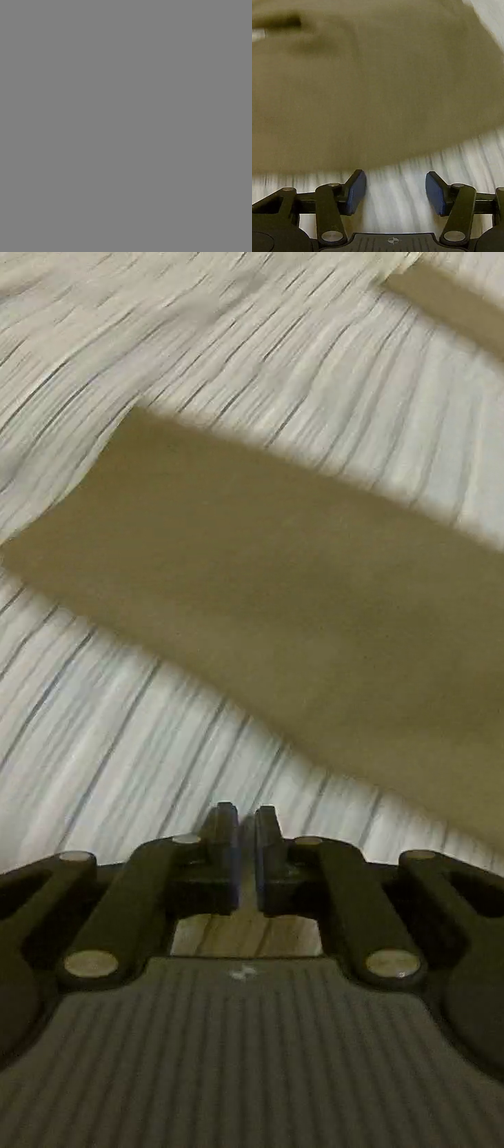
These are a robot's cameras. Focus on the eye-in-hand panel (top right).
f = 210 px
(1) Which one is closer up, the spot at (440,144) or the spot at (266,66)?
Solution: The spot at (440,144), it seems.
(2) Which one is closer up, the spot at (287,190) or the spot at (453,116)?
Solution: The spot at (287,190), it seems.
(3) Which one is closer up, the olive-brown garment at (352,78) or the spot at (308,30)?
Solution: The olive-brown garment at (352,78), it seems.
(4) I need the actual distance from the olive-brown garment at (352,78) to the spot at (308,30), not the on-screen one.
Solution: That's roughly 90 mm.
